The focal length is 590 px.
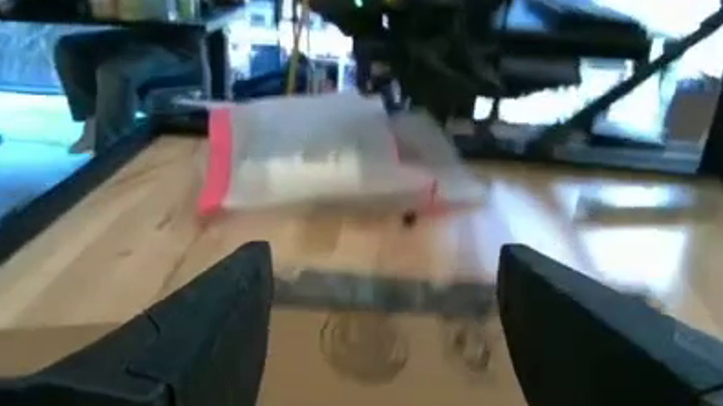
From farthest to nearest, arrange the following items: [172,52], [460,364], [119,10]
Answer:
[172,52] → [119,10] → [460,364]

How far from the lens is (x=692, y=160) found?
0.81m

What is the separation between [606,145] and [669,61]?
13.9 centimetres

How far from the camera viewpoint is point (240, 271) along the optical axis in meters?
0.09

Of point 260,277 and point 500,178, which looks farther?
point 500,178

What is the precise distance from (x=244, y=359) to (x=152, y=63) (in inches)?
108.38

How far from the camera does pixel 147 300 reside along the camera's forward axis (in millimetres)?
454

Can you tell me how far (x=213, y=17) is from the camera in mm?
2162

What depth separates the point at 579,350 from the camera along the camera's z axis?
7.5cm

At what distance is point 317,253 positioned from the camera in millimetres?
542

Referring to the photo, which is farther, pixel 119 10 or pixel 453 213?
pixel 119 10

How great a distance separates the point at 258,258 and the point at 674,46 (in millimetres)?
802

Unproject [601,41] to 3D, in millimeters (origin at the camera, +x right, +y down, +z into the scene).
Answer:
(436, -298, 1103)

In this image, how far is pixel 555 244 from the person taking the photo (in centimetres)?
59.1

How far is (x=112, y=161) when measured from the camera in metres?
0.69

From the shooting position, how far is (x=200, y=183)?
0.67m

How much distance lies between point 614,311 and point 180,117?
2.690 feet

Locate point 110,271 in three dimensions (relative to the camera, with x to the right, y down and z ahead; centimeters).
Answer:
(-21.2, 5.8, 48.8)

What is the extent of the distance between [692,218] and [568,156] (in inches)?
7.15

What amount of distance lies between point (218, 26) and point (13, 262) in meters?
1.82

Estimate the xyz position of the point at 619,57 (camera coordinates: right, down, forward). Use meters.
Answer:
(0.466, -0.266, 1.097)

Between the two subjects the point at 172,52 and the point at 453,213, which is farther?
the point at 172,52

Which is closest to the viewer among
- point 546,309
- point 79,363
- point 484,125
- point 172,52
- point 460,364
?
point 79,363
